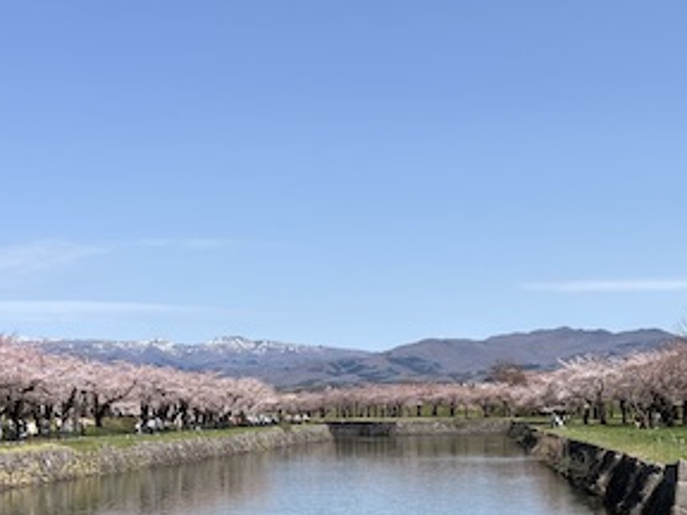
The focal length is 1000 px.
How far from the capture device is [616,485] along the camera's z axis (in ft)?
131

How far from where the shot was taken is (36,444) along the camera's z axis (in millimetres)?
62333

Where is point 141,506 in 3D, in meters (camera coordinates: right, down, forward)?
(-8.78, 10.89, 43.02)

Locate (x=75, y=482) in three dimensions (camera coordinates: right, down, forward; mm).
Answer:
(-14952, 12611, 55284)

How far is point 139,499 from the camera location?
46348mm

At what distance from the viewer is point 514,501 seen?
43.8 metres

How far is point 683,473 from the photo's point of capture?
95.1 ft

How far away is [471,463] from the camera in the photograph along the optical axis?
239 ft

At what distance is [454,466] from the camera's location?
232ft

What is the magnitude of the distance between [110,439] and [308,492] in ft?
92.6

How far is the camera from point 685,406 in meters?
77.0

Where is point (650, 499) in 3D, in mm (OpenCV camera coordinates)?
(10108, 7983, 32168)

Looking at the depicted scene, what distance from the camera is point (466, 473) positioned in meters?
63.2

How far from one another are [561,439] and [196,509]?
1256 inches
